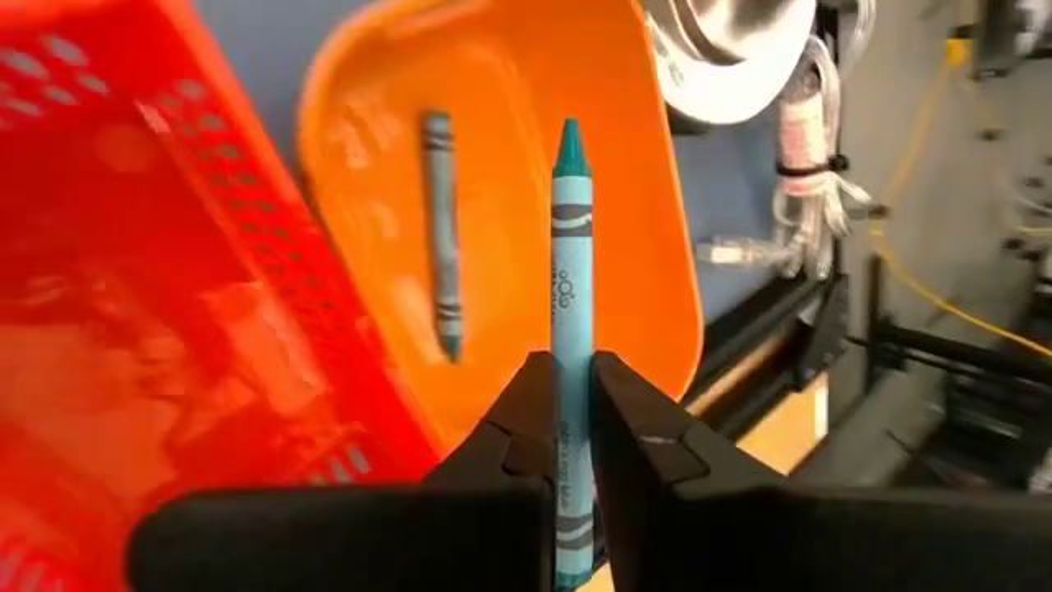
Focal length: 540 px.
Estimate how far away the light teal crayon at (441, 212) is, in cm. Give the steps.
Real size ≈ 8.7 cm
Edges: (436, 112), (449, 356)
Size in the image = √((449 − 436)² + (356 − 112)²) = 244 px
Depth = focal length × real size ÷ size in the image = 540 × 8.7 ÷ 244 = 19.3 cm
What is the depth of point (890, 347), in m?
2.38
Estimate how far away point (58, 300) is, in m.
0.14
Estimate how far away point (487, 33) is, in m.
0.18
